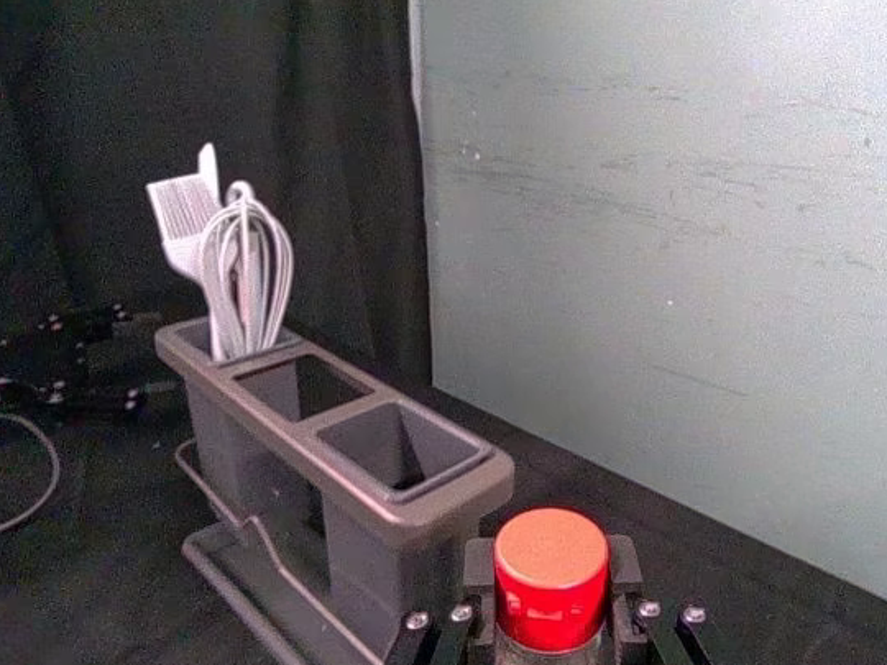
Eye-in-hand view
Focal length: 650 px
The width of the cap at pixel 551,572 is 2.5 cm.
The camera sees the cap at pixel 551,572 at a depth of 13.7 cm.
